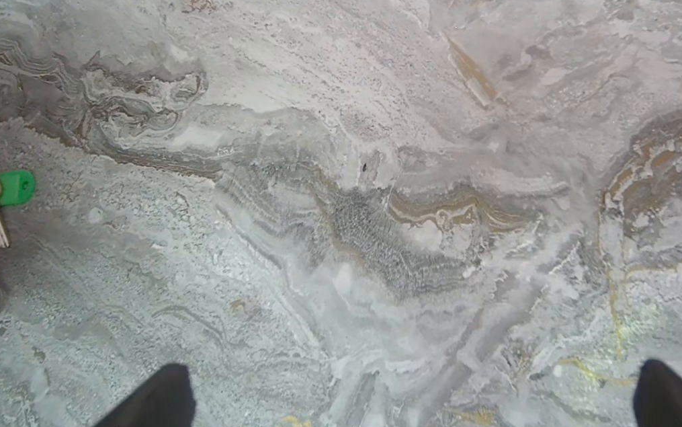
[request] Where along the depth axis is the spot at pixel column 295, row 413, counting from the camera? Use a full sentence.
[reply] Measured from the camera, the spot at pixel column 295, row 413 is 0.28 m away.
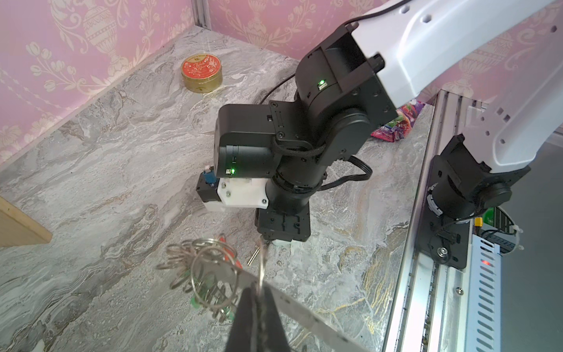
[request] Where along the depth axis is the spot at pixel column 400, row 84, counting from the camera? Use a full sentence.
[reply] Measured from the camera, the spot at pixel column 400, row 84 is 0.20 m away.
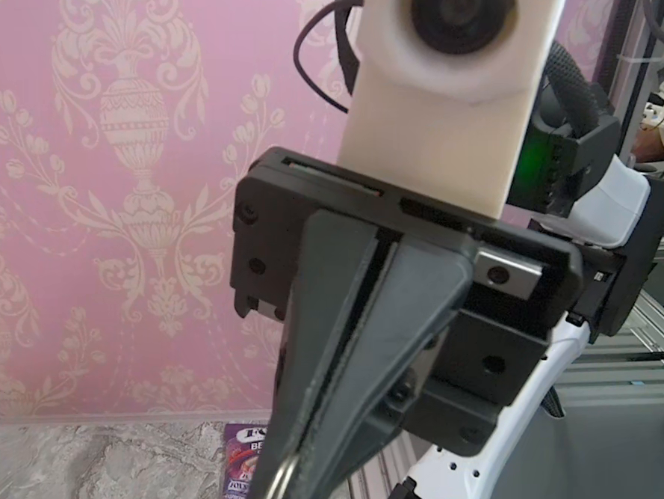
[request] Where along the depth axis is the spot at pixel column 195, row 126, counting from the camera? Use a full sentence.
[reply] Measured from the camera, the spot at pixel column 195, row 126 is 0.59 m away.
